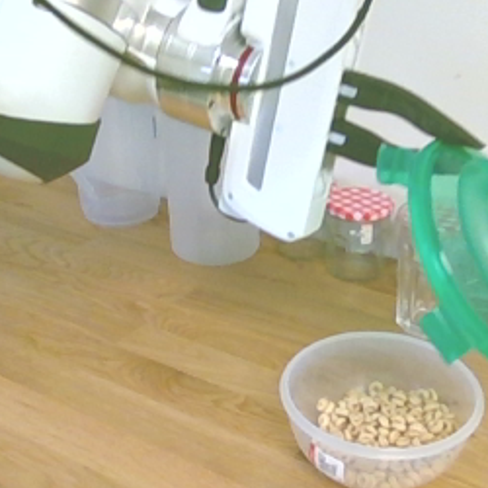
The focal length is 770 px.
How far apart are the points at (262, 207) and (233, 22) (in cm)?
13.0
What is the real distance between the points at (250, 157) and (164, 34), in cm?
10.3
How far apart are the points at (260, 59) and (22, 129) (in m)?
0.167
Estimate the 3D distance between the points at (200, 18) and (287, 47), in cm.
6.3
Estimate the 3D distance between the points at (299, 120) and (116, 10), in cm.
13.8
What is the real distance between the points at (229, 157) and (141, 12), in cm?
11.5
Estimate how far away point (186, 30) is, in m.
0.520
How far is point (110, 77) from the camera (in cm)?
51.0
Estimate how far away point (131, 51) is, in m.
0.529
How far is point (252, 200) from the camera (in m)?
0.565
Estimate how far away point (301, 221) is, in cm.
55.7
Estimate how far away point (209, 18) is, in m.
0.512
